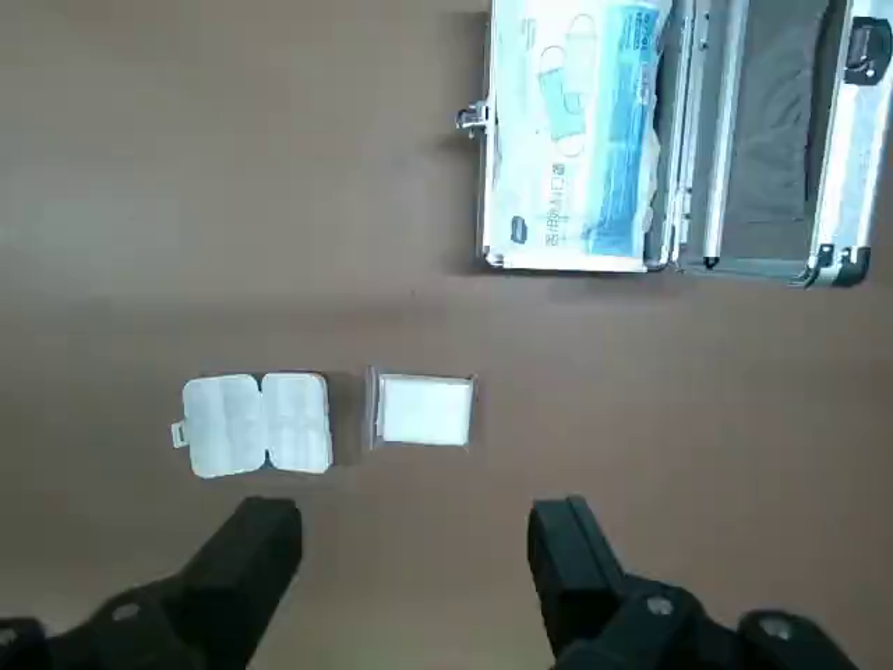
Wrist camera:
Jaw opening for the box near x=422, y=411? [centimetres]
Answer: ~7.5 centimetres
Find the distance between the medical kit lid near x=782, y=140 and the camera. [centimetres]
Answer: ~36.3 centimetres
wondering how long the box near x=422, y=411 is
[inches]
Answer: ~4.7 inches
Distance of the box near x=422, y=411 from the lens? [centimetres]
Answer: ~57.8 centimetres
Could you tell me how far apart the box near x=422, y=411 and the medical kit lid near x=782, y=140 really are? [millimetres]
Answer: ~395 millimetres
